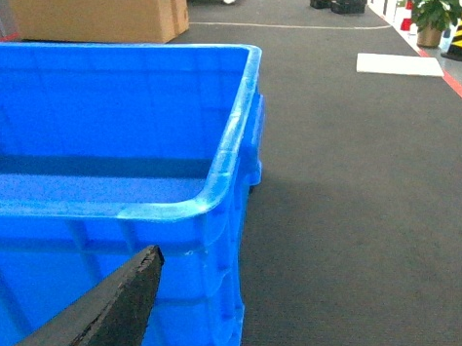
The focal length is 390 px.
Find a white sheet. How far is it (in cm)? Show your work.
Position in the image: (400, 63)
Edges: (357, 62), (441, 67)
Apparent size = √((441 - 357)² + (67 - 62)²) = 84 px
Real size ≈ 21.3 cm
Depth = focal length · real size / apparent size = 390 · 21.3 / 84 = 98.9 cm
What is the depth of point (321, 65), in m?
1.009
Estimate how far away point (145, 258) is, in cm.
9.5
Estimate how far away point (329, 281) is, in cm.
37.8
